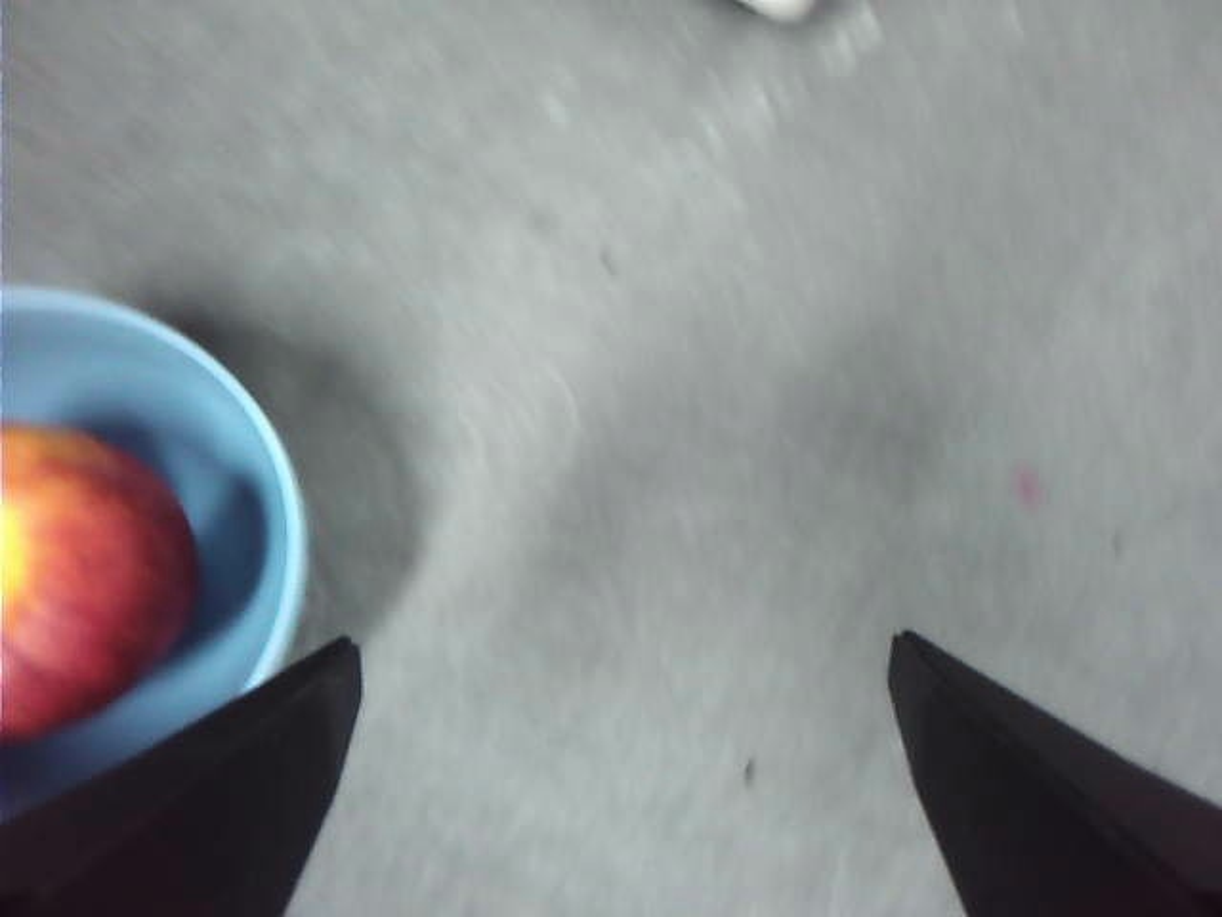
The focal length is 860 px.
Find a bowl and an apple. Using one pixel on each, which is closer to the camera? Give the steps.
Bowl: pixel (212, 480), depth ≈ 23.3 cm
Apple: pixel (86, 575), depth ≈ 17.6 cm
Compare the depths: 17.6 < 23.3
Closer: apple
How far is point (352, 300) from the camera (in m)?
0.259
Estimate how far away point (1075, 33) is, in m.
0.325
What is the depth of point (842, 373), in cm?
28.4
